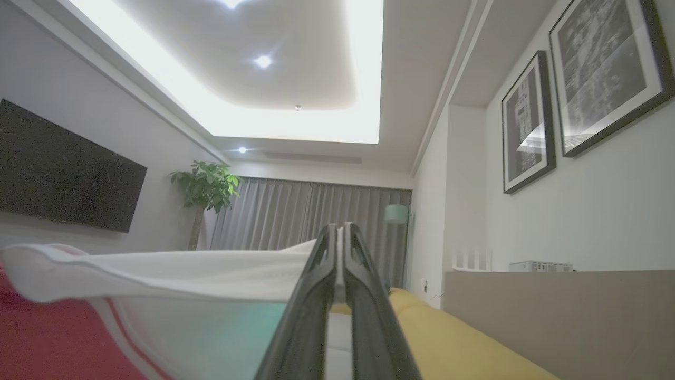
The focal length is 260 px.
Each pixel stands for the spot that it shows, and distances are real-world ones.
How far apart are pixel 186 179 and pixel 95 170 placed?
1104mm

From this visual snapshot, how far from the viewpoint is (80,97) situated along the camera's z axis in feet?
7.006

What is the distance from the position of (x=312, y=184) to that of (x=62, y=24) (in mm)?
3073

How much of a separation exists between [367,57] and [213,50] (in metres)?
1.378

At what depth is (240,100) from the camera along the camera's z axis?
9.735 feet

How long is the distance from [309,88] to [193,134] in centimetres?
190.7

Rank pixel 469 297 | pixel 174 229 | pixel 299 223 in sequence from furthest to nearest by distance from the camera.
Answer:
pixel 299 223 > pixel 174 229 > pixel 469 297

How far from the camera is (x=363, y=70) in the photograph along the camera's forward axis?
2.203 meters

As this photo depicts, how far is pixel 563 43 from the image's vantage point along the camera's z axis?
102.0cm

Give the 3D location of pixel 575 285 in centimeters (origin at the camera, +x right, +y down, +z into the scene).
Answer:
(53.4, 16.6, 56.7)

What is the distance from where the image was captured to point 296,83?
2530 mm

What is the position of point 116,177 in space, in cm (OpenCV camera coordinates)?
(-213.2, -32.4, 244.9)

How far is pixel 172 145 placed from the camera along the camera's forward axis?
10.453ft

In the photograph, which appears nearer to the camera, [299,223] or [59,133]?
[59,133]

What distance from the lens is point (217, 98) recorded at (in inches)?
118.19

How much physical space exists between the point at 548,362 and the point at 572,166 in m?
0.764

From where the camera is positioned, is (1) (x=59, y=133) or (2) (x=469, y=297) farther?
(1) (x=59, y=133)

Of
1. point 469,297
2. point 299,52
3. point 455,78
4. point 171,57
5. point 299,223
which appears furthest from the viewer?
point 299,223

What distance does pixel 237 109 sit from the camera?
3185mm

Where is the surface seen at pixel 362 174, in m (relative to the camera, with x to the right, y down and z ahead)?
(0.379, -0.561, 4.032)

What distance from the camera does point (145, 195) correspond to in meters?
2.863

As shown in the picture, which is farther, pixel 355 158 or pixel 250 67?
pixel 355 158

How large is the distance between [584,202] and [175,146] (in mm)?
3821
